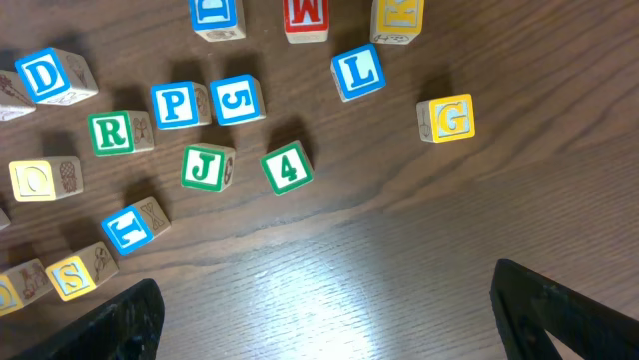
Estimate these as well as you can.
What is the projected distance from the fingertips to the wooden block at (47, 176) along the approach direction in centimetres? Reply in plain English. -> About 14.0 centimeters along the axis.
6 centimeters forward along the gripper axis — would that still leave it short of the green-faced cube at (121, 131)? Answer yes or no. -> yes
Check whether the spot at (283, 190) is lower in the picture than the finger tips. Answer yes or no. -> No.
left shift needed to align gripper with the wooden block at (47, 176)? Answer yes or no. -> yes
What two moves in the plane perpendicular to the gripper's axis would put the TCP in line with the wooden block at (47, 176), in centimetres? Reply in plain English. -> You'd move 19.7 centimeters left and 2.5 centimeters down.
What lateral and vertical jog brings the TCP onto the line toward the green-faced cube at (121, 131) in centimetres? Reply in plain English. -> 13.9 centimeters left and 0.6 centimeters up, roughly.
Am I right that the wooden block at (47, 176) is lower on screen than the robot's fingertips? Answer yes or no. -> No.
